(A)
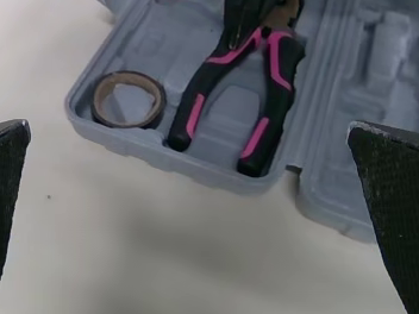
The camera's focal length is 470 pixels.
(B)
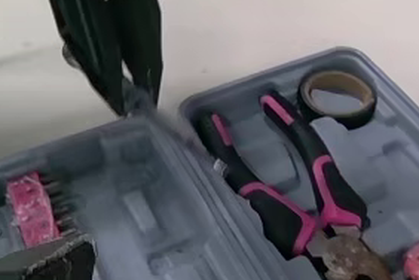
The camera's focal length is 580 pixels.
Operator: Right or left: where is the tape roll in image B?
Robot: right
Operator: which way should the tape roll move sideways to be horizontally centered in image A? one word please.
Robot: right
